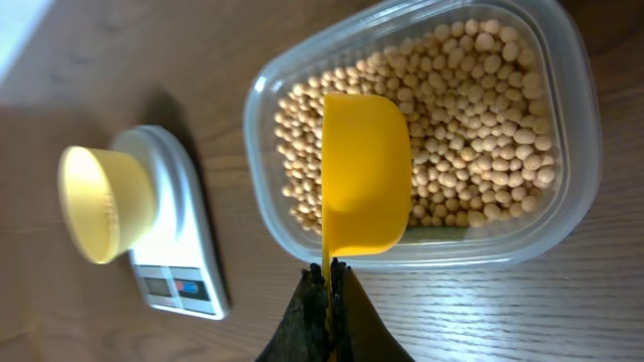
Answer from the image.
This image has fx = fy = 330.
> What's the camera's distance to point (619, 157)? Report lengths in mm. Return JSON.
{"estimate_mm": 157}
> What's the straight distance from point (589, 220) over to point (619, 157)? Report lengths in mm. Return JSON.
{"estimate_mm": 34}
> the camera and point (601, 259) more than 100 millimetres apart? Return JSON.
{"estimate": true}
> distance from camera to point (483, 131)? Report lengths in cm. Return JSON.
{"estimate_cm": 14.8}
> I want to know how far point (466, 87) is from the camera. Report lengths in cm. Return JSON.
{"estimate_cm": 15.1}
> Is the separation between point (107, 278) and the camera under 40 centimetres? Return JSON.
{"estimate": false}
